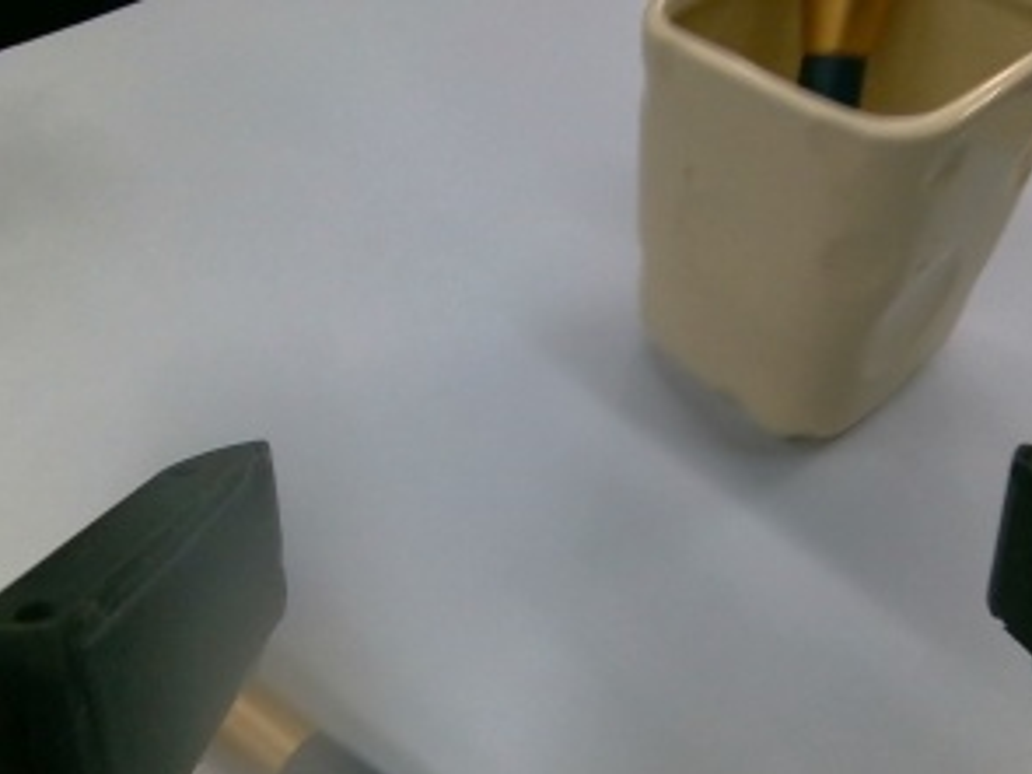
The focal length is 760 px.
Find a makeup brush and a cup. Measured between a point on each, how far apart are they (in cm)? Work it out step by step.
Makeup brush: at (820, 71), depth ≈ 19.5 cm
Cup: at (827, 208), depth ≈ 16.1 cm
Offset in the image plane ≈ 4.6 cm
Depth offset = 19.5 − 16.1 = 3.4 cm
Distance = √(offset in the image plane² + depth offset²) = √(4.6² + 3.4²) = 5.7 cm
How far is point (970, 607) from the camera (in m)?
0.20
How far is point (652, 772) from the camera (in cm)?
17.8
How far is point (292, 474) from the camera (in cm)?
23.7
